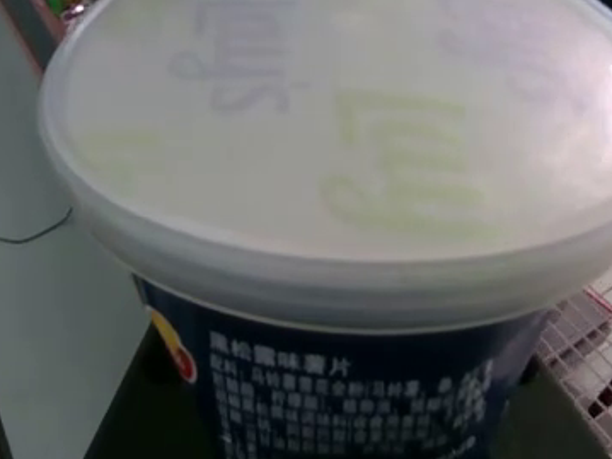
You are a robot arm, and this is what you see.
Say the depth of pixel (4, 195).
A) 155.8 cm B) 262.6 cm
A
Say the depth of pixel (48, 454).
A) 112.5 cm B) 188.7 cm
A
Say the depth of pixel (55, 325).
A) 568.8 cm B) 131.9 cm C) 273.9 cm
B
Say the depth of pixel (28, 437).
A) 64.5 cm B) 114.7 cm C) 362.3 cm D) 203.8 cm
B
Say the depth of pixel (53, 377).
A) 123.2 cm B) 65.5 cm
A
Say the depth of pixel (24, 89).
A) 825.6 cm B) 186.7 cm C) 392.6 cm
B
